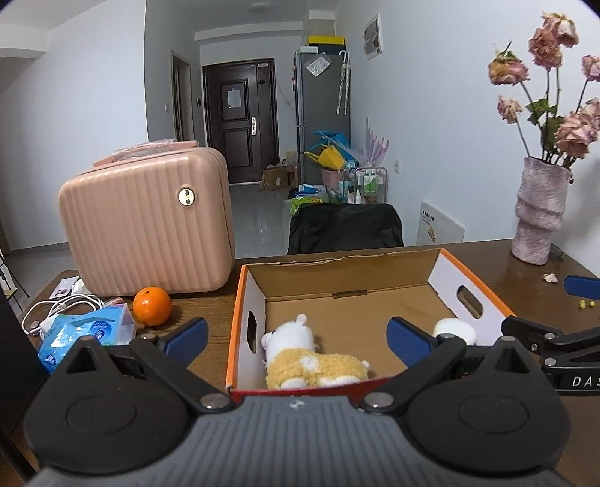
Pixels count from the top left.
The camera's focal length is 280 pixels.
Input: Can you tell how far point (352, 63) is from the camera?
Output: Point (352, 63) sits about 229.8 cm away.
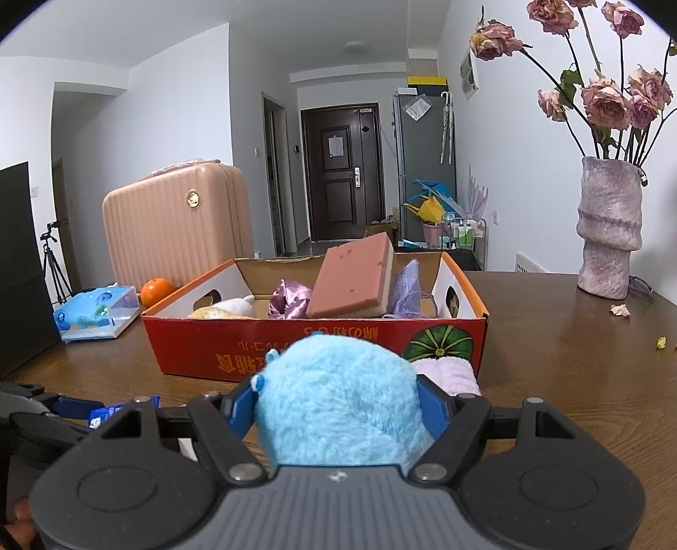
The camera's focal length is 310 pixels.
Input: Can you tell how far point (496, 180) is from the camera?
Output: Point (496, 180) sits about 154.7 cm away.
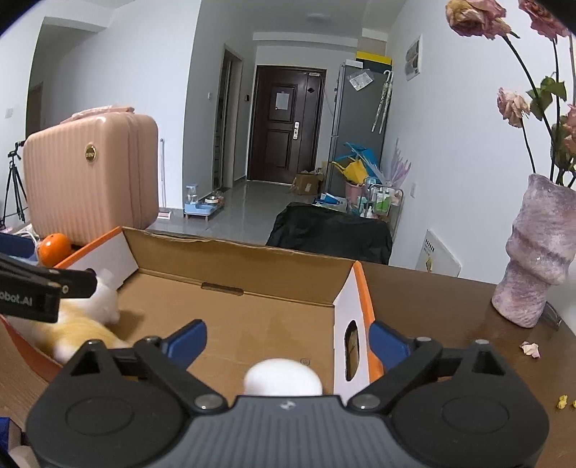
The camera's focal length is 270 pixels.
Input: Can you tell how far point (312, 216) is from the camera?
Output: Point (312, 216) sits about 110.9 cm away.
